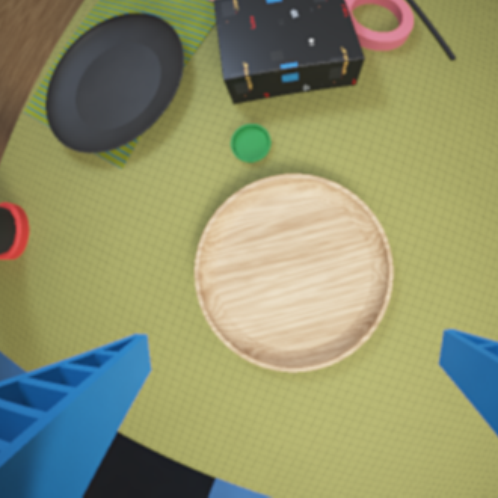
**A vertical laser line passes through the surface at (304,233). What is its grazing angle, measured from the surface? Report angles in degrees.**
about 90 deg

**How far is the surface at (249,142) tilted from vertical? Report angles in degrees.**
about 90 deg

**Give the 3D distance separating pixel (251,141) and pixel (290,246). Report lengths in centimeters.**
about 14.3 centimetres

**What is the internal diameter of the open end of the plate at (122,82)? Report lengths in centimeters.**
about 23.0 centimetres

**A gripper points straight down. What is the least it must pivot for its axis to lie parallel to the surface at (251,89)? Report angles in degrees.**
about 0 deg

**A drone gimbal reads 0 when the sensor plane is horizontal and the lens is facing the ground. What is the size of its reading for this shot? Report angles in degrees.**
about 8 deg

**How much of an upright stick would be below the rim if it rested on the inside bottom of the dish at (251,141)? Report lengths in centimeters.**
about 0.7 centimetres

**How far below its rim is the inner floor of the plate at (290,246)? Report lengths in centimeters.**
about 2.0 centimetres

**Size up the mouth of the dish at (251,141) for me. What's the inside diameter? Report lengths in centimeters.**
about 4.6 centimetres

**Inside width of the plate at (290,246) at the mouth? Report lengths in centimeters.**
about 22.3 centimetres

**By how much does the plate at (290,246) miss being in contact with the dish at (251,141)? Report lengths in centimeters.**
about 3.2 centimetres

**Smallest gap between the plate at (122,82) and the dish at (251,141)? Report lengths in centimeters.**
about 9.4 centimetres

